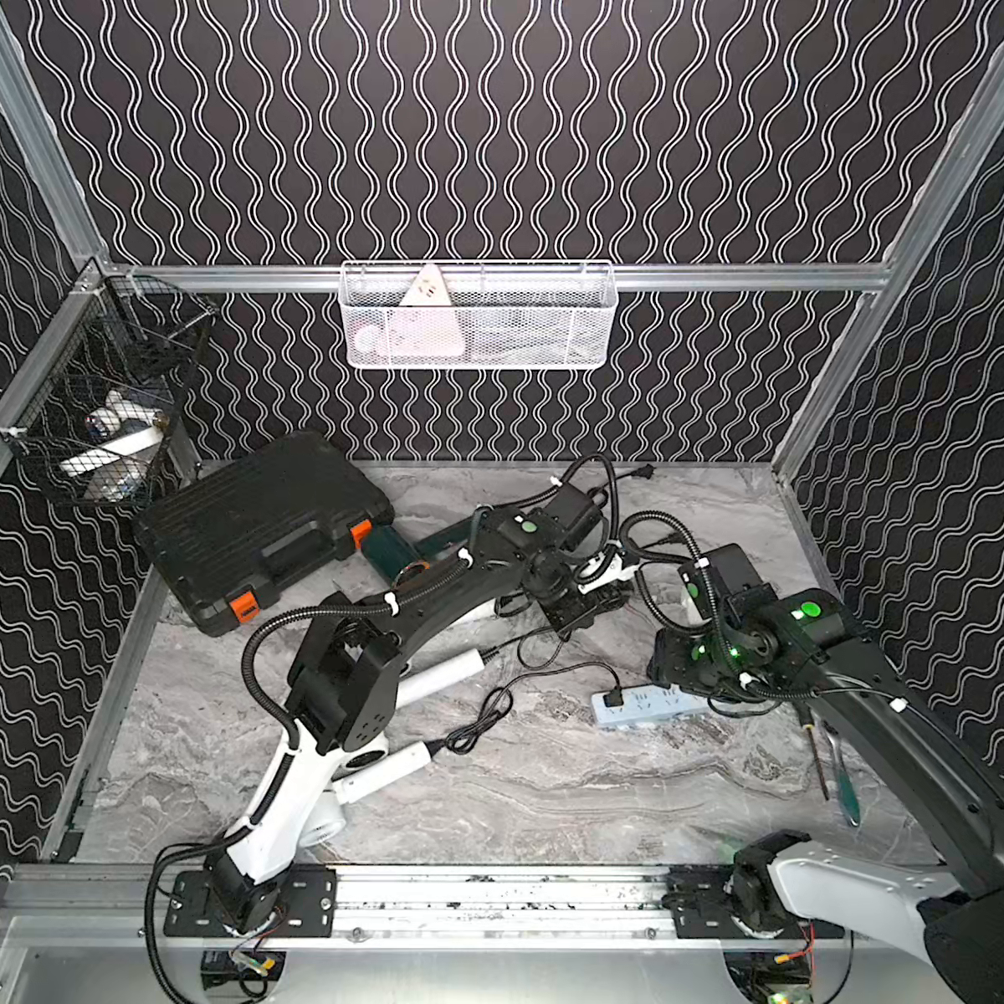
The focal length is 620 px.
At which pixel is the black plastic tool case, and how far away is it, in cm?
(228, 540), 102.9 cm
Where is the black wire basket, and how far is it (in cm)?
(94, 424), 85.2 cm
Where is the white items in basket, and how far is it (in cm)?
(129, 435), 77.9 cm
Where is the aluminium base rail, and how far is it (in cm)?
(45, 904), 76.1 cm
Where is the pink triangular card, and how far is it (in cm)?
(426, 318), 93.3 cm
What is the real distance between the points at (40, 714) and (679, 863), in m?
0.86
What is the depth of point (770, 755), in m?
0.87
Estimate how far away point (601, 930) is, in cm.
75.2
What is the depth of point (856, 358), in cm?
104.0
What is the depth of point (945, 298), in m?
0.87
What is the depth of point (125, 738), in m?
0.90
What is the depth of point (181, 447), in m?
1.21
